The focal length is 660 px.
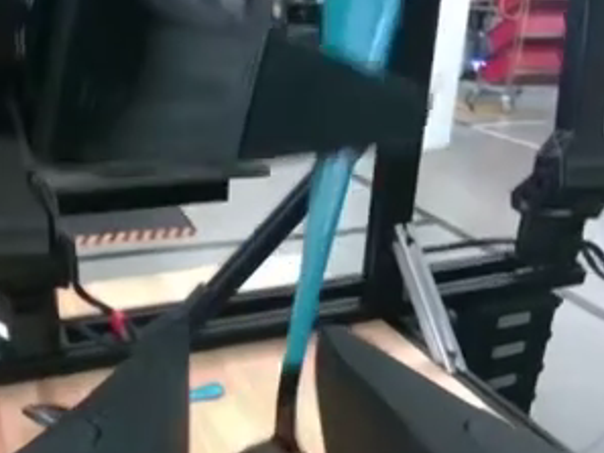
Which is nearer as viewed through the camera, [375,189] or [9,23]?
[9,23]

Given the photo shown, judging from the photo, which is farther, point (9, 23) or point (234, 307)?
point (234, 307)

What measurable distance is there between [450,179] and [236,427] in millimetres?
3286

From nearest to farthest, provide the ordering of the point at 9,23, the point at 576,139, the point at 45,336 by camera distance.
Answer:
the point at 9,23 < the point at 45,336 < the point at 576,139

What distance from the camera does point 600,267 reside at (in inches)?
33.53

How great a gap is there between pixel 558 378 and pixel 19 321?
6.634 ft

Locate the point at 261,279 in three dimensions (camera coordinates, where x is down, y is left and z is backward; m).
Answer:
(0.061, 0.050, -0.762)

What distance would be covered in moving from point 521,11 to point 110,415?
541.5cm

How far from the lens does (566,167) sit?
2.497ft

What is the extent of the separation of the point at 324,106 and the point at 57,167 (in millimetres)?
58

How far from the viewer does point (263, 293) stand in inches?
27.90

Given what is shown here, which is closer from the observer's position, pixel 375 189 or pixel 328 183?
pixel 328 183

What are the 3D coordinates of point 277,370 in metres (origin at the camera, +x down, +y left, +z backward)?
(0.133, 0.024, -0.608)

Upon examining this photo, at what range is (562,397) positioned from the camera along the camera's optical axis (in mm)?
2133

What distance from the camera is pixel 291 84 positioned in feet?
0.454

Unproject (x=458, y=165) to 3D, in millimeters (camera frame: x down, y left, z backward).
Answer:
(-346, -867, -3953)

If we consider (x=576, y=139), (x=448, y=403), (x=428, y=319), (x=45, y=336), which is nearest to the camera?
(x=448, y=403)

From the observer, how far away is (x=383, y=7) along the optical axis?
5.67 inches

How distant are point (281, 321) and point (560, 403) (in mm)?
1699

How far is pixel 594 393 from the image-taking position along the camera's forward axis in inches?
85.60

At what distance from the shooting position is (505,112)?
5.021m

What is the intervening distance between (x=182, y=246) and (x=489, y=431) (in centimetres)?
269.9

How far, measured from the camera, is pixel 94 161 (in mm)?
140
